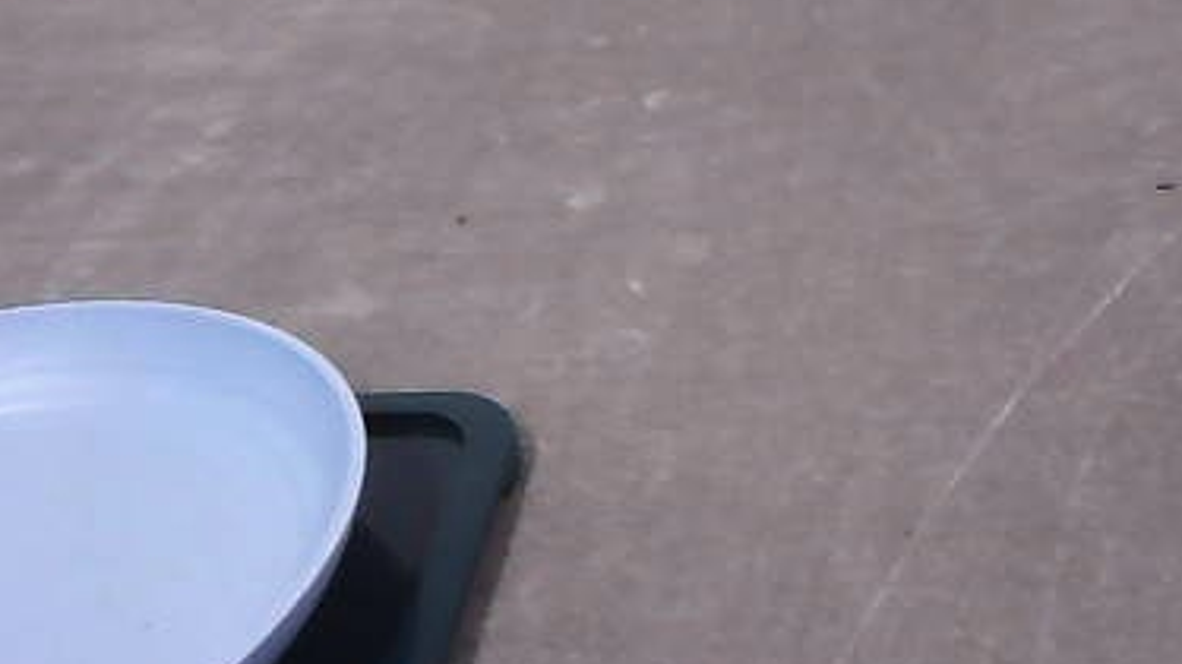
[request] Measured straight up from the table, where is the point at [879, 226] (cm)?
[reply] 0.0 cm
